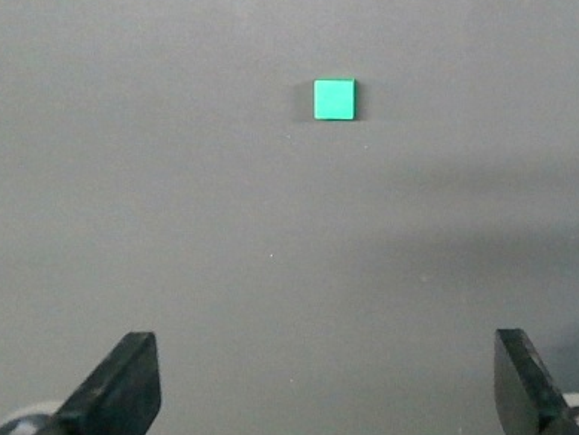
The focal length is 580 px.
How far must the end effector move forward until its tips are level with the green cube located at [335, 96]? 40 cm from the fingertips.
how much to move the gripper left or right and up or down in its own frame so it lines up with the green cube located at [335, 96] Shift 2 cm left and 8 cm up.
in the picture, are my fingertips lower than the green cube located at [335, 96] Yes.
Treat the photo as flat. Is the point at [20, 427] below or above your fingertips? In the photo, the point at [20, 427] is below the fingertips.
